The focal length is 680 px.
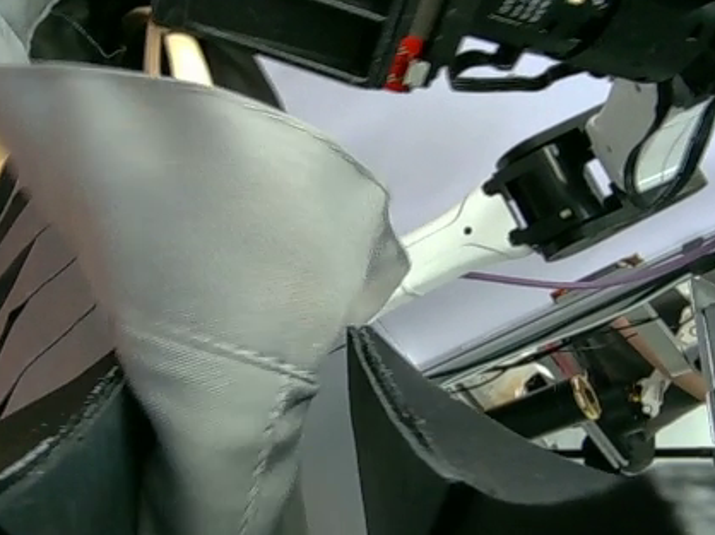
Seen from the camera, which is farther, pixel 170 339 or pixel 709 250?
pixel 709 250

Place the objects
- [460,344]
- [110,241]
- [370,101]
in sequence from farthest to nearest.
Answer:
[460,344]
[370,101]
[110,241]

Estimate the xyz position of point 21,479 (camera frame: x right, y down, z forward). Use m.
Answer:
(-0.036, 0.023, 0.069)

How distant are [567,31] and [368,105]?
62.7cm

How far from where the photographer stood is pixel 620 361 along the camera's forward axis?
5.140 ft

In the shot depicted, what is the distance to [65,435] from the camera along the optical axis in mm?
84

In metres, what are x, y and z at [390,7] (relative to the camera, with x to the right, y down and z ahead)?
(0.011, -0.086, 0.224)

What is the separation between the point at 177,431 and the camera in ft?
0.377

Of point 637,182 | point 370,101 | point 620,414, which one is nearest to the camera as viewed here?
point 637,182

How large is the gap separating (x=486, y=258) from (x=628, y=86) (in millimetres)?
191

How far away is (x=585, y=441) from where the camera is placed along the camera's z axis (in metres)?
1.939

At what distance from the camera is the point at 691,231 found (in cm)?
81.3

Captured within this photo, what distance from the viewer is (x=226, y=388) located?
11.5 cm

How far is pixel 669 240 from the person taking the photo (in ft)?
2.701

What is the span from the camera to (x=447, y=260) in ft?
1.884

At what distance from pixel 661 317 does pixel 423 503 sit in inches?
36.68

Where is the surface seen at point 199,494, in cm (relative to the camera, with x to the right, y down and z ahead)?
(-2.8, 4.0, 11.7)

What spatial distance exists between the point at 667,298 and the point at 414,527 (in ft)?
2.984

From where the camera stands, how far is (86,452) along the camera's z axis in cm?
8.8

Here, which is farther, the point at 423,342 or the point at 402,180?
the point at 423,342

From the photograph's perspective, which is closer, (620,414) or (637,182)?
(637,182)

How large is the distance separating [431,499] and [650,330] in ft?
3.082

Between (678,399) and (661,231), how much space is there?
2.929 feet
